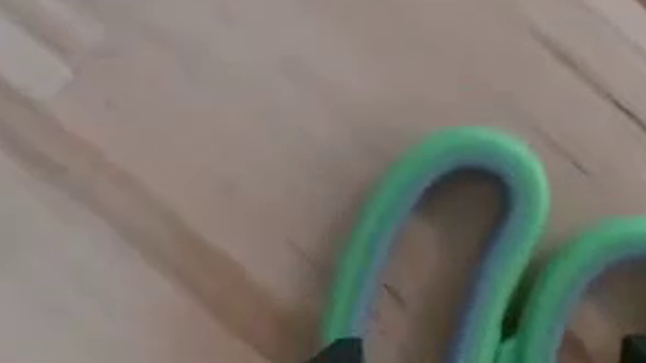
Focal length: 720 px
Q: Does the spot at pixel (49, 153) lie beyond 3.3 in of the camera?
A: Yes.
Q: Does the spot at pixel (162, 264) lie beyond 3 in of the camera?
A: Yes.
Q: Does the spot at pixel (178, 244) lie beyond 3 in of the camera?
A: Yes.
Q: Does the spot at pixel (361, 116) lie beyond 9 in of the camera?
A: No.
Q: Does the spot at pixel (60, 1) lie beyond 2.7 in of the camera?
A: Yes.
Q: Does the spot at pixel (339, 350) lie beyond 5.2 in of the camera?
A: No.
